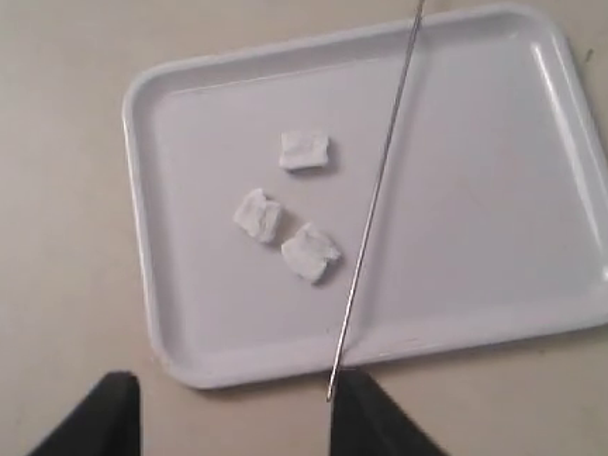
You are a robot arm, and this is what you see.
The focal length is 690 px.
The sideways and vertical offset from the gripper's axis to the thin grey metal skewer seen at (417, 21) is 0.110 meters right and 0.048 meters up.
With respect to the fingers, the small white soft chunk seen at (307, 252) is located on the right.
From the lens, the small white soft chunk seen at (307, 252) is about 0.382 meters away.
The fingertips would draw even with the thin grey metal skewer seen at (417, 21) after a forward move of 0.335 meters.
Depth-wise, along the approach, the white glossy plastic tray seen at (501, 238) lies in front of the fingers by 0.257 meters.
The horizontal offset in the image from the tool tip to the white glossy plastic tray seen at (501, 238) is 0.147 meters right.
